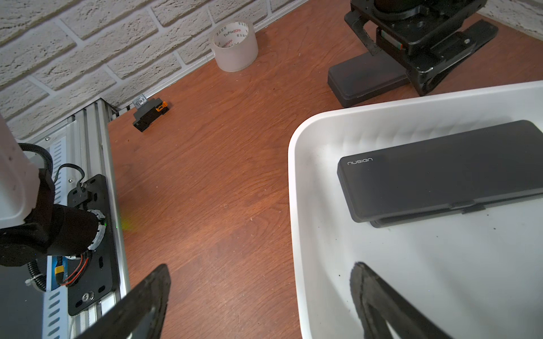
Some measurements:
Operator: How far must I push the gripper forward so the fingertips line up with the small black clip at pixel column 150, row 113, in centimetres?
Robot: Around 32 cm forward.
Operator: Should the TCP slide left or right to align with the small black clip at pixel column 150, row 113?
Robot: Pretty sure it's left.
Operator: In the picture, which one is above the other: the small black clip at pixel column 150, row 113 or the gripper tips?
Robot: The small black clip at pixel column 150, row 113 appears above the gripper tips in the picture.
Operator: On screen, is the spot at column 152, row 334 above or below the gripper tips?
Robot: The spot at column 152, row 334 appears below the gripper tips in the camera image.
